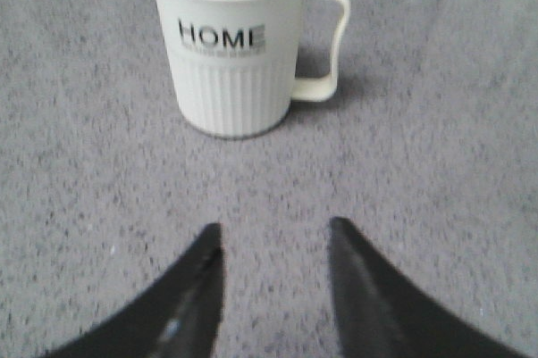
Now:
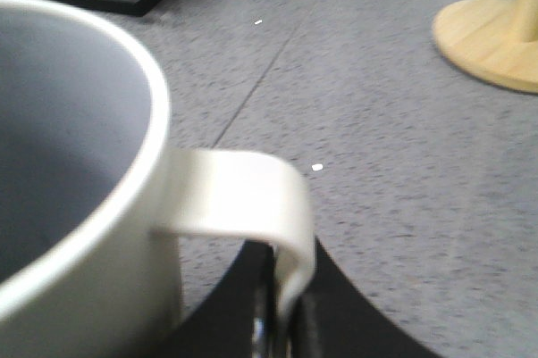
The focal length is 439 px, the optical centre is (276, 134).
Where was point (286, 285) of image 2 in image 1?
moved
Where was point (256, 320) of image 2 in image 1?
on the gripper
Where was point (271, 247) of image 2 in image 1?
on the gripper
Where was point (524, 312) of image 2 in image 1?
[144, 41]
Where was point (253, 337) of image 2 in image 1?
on the gripper
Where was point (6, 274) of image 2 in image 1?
out of view
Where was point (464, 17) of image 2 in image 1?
out of view
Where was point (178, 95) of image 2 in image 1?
out of view
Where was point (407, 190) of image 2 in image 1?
[90, 4]
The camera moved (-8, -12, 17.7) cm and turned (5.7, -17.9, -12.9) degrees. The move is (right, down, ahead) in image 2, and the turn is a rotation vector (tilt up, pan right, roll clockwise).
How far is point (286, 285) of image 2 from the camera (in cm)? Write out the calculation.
In image 1: it moved, so can't triangulate
Depth by eye ≈ 8.2 cm
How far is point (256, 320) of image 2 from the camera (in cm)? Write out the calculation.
In image 1: it moves with the camera, so can't triangulate
Depth by eye ≈ 7.0 cm
